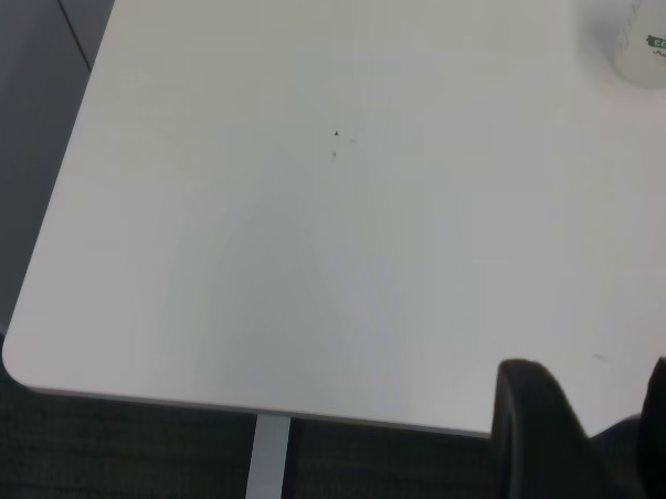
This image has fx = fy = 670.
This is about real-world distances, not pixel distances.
> Let me check the distance from the point at [334, 182] to the point at [387, 395].
~17.7 cm
> Let me check the distance from the point at [93, 360] to the point at [33, 133].
~64.9 cm
> Let me check the distance from the point at [74, 41] to the point at [584, 191].
~89.7 cm
> Less than 260 cm between the lens and the point at [74, 41]? True or false?
true
> Could you estimate how far the point at [387, 395] is from the camera?
~47.0 cm
> Can you tell how far the point at [33, 133] is from the camera?
~101.6 cm
> What distance is the point at [584, 191] from the camera at?
~53.9 cm
> Tell me how far into the scene the point at [93, 360] sits, measured from the camera.
~48.3 cm
